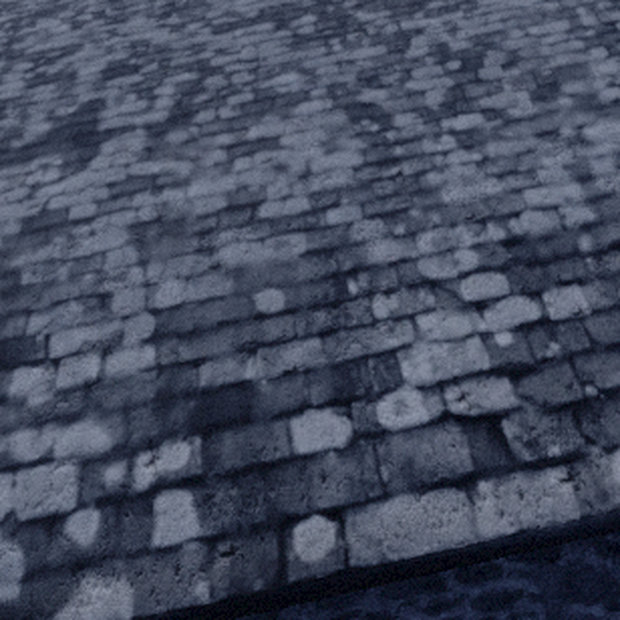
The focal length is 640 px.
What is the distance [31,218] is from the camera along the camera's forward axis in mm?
5351

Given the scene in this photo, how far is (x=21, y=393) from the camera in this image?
14.8 ft

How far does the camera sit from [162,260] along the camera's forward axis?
16.0ft

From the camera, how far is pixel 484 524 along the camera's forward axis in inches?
140

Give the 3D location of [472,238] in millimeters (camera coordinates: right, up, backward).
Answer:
(1184, 529, -4544)

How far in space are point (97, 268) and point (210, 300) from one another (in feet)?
3.12

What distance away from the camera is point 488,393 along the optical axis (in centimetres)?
395

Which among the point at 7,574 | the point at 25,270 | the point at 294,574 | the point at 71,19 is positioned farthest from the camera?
the point at 71,19

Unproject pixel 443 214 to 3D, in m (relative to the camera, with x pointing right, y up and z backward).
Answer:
(1.01, 0.73, -4.69)

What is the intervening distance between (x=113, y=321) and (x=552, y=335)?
9.78 ft

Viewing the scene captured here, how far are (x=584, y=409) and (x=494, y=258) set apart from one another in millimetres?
1196

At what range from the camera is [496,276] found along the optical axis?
4352 millimetres

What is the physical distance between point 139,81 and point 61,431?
349 cm

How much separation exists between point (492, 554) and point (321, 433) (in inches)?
46.0

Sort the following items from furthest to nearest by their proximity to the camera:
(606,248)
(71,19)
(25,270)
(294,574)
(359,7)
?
1. (71,19)
2. (359,7)
3. (25,270)
4. (606,248)
5. (294,574)

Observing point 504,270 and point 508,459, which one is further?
point 504,270

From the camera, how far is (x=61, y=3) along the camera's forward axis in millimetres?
7301

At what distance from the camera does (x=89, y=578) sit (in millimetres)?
3814

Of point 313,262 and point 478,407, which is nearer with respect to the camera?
point 478,407

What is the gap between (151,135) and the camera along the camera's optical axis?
568 cm

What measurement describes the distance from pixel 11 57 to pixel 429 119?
178 inches

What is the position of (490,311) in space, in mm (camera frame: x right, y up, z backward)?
(1215, 6, -4230)
